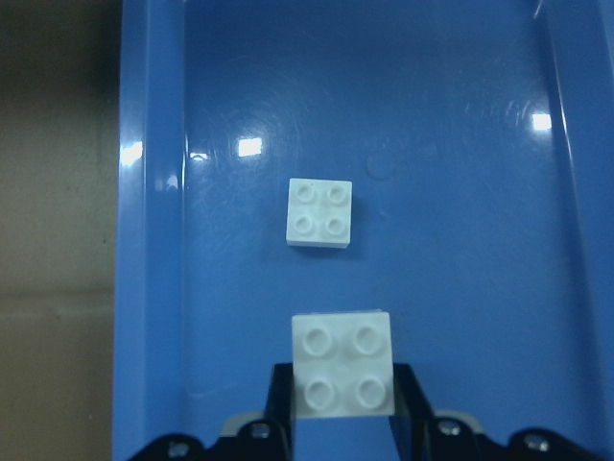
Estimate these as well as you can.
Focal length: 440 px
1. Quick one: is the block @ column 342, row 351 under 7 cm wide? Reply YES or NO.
YES
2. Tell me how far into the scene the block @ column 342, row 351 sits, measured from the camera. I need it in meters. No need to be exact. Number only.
0.14
